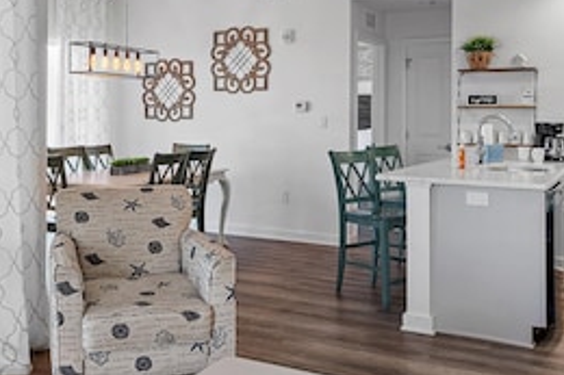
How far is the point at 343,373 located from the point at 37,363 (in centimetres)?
153

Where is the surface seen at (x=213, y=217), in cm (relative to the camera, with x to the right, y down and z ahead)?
(-73, 29, 735)

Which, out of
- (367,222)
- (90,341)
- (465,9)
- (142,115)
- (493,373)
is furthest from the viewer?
(142,115)

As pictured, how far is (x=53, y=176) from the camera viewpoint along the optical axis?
181 inches

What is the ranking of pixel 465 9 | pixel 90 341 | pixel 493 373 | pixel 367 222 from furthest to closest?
pixel 465 9 > pixel 367 222 > pixel 493 373 > pixel 90 341

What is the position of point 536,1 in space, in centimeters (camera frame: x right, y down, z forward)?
(211, -158, 596)

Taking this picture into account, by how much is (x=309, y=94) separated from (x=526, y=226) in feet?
10.3

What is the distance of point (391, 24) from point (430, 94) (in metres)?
0.87

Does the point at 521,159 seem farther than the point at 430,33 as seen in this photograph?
No

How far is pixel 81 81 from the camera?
6993 mm

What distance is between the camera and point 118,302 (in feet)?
10.3

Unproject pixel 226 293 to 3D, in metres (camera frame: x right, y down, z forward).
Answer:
(-0.26, 0.46, 3.22)

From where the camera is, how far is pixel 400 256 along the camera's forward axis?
5674 mm

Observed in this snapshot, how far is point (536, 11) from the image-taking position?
5.97m

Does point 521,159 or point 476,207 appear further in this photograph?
point 521,159

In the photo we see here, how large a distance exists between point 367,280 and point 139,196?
2415mm

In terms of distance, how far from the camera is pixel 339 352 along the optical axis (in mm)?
3938

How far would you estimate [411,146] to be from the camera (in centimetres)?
783

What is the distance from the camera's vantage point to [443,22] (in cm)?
760

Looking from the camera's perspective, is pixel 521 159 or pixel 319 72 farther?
pixel 319 72

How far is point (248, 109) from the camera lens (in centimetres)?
717

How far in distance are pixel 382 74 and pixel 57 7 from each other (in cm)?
358

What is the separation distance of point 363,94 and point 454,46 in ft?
4.57
